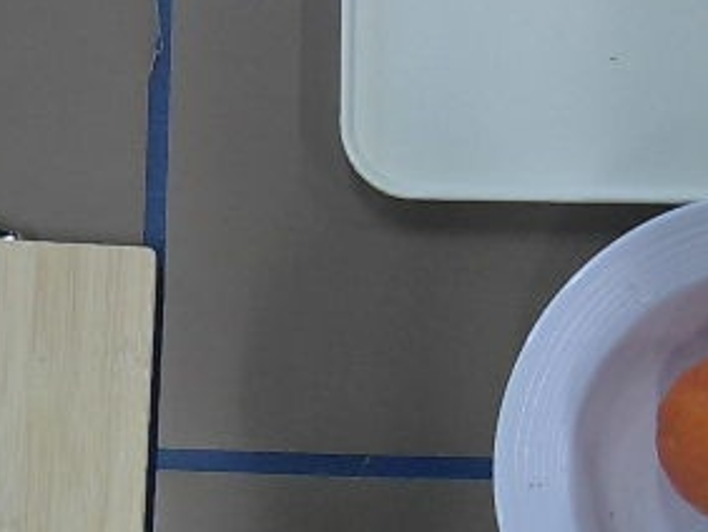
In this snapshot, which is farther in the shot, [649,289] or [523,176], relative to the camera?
[523,176]

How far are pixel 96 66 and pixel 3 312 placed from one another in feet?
0.40

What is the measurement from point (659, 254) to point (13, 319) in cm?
28.0

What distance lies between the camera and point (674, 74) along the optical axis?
571 millimetres

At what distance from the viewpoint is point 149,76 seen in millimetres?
540

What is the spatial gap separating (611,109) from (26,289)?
0.924 ft

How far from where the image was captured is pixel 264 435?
52.3 cm

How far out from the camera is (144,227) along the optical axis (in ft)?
1.74

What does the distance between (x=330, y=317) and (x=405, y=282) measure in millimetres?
38

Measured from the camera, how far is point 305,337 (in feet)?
1.75

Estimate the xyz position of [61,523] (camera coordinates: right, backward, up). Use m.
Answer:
(-0.130, -0.499, -0.114)

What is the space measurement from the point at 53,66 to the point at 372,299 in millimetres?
182

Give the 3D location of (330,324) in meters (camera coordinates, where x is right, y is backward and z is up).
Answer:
(-0.011, -0.535, -0.027)

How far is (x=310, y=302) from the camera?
535 mm

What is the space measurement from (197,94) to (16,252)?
0.11 meters

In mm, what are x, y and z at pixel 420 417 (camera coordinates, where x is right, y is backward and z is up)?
(30, -535, -70)

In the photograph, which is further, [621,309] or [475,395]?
[475,395]

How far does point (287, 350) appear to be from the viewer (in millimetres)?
530

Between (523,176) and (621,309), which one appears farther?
(523,176)

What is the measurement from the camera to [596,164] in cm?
56.0

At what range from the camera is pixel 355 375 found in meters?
0.53
